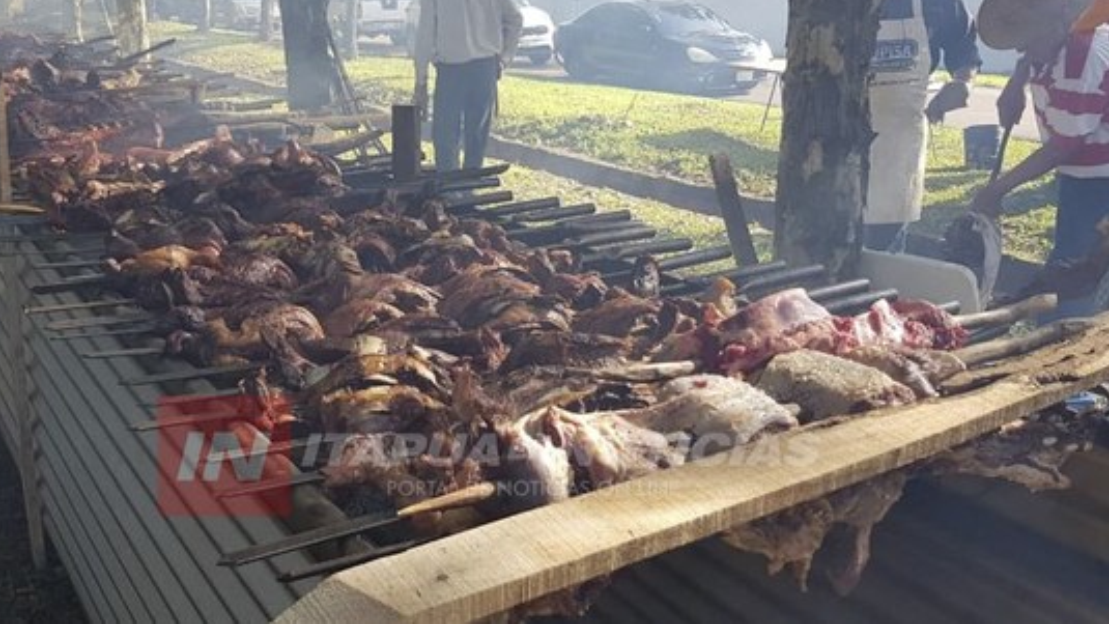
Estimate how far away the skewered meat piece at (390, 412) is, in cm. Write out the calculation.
Opposite edges: (316, 409), (449, 408)
Physical size ≈ 37.2 cm
Apparent size = √((449 - 316)² + (409 - 408)²) = 133 px
Focal length ≈ 1080 px
Depth = focal length × physical size / apparent size = 1080 × 37.2 / 133 = 302.1 cm
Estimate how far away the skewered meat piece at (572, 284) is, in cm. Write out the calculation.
Opposite edges: (530, 251), (598, 304)
Physical size ≈ 34.8 cm
Apparent size = √((598 - 530)² + (304 - 251)²) = 86 px
Depth = focal length × physical size / apparent size = 1080 × 34.8 / 86 = 437.0 cm
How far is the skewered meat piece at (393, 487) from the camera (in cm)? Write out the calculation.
Opposite edges: (325, 465), (481, 517)
Physical size ≈ 40.7 cm
Apparent size = √((481 - 325)² + (517 - 465)²) = 164 px
Depth = focal length × physical size / apparent size = 1080 × 40.7 / 164 = 268.0 cm
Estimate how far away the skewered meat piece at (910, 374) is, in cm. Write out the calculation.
Opposite edges: (842, 354), (965, 367)
Physical size ≈ 35.8 cm
Apparent size = √((965 - 842)² + (367 - 354)²) = 124 px
Depth = focal length × physical size / apparent size = 1080 × 35.8 / 124 = 311.8 cm
